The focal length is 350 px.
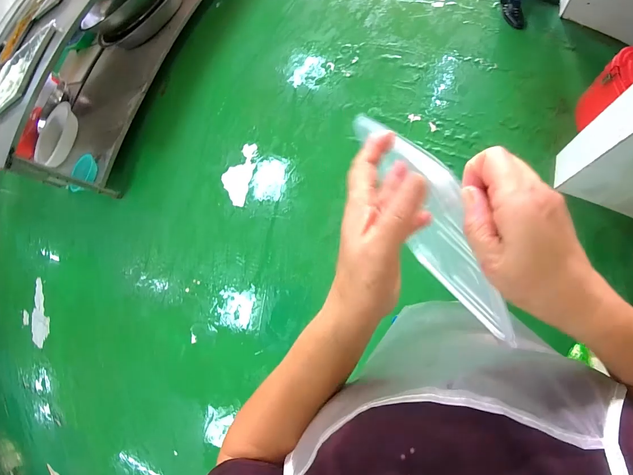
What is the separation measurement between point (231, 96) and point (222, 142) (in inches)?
10.64

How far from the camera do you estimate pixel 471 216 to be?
0.190 meters

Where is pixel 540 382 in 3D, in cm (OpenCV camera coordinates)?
(14.2, 9.4, 17.7)

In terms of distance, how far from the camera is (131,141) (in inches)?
67.22

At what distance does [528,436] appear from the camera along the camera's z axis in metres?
0.146

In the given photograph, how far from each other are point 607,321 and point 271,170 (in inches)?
57.69

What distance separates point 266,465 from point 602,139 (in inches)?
45.70

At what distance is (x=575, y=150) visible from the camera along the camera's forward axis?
0.974 metres

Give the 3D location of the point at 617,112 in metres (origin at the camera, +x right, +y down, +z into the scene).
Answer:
(0.815, -0.406, 0.674)

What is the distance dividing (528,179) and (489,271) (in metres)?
0.060

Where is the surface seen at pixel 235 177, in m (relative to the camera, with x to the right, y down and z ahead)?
(-0.384, -0.276, 1.568)

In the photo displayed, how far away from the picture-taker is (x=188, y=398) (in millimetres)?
1496

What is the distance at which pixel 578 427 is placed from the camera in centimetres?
13.5

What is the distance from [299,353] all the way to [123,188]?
1922 mm

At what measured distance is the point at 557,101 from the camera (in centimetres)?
136.5

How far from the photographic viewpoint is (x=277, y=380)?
0.266 metres

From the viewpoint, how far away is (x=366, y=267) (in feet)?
0.695
